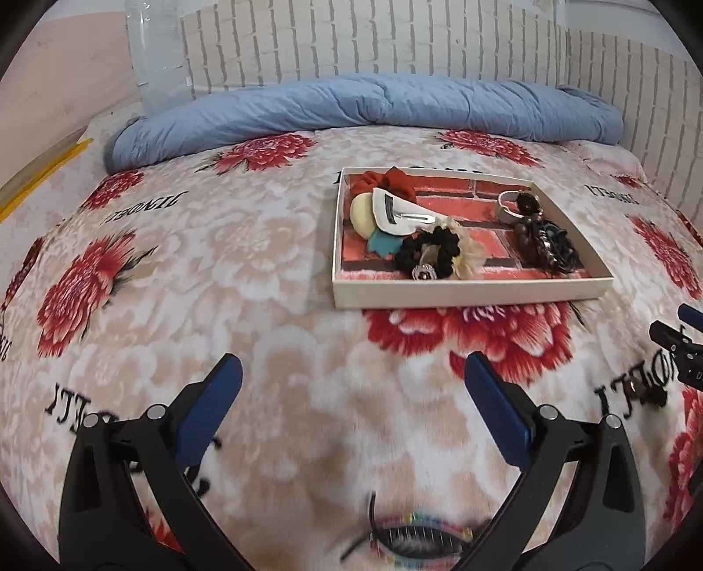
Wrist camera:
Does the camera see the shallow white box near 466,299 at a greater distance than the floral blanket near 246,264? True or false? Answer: False.
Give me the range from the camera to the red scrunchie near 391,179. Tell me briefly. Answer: The depth is 12.3 inches.
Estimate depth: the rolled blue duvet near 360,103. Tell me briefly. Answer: 25.1 inches, roughly.
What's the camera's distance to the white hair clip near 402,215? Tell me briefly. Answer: That's 11.7 inches.
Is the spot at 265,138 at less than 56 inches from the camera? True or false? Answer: True.
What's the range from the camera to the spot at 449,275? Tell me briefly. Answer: Somewhere near 9.5 inches.
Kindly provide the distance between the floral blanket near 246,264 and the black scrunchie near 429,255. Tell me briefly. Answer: About 7.6 inches, straight-line.
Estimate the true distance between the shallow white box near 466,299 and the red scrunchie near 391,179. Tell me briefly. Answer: It comes to 6.8 inches.
